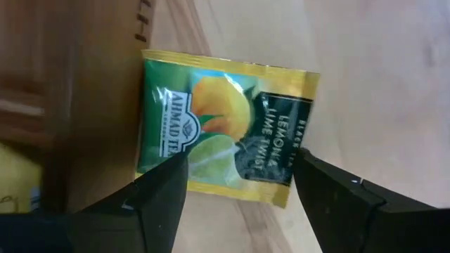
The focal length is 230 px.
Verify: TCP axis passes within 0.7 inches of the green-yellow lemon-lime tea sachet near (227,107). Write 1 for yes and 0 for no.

0

